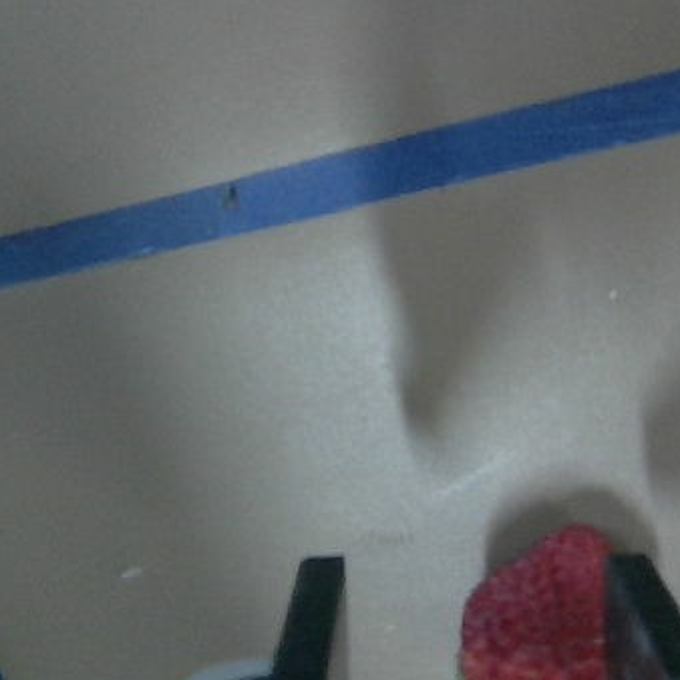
(1) wrist view, how much up or down to line the jaws with the small red strawberry @ 532,662?
Solution: Down by 8 millimeters.
(2) Depth estimate for the small red strawberry @ 532,662, please.
Solution: About 160 millimeters.
